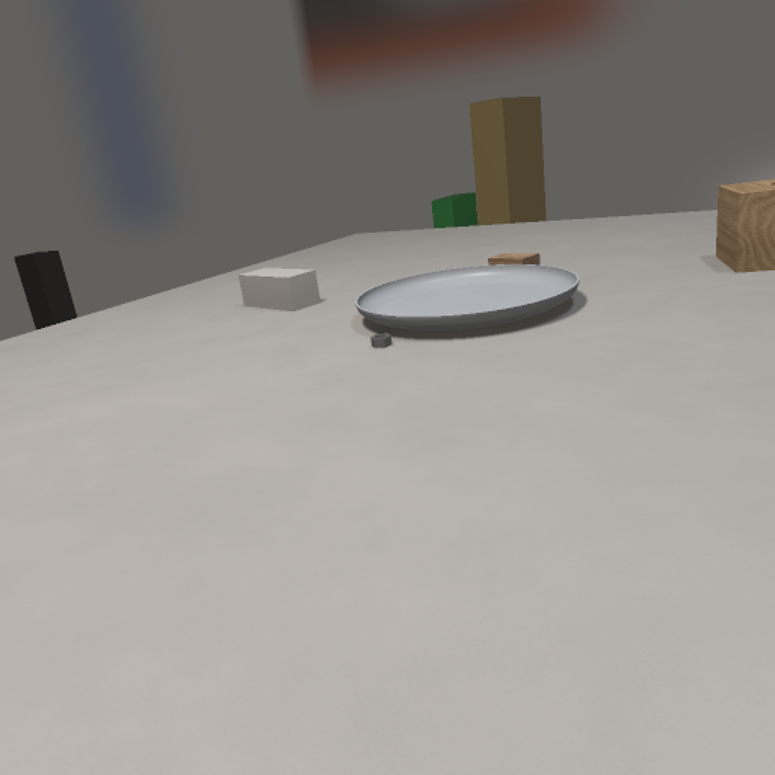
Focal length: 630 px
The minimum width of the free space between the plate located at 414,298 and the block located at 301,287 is 73 mm.
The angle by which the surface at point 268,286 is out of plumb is 0°.
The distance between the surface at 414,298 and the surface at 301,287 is 111 mm.
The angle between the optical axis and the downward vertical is 70°.
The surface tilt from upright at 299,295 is 1°.
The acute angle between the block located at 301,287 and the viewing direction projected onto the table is 44°.
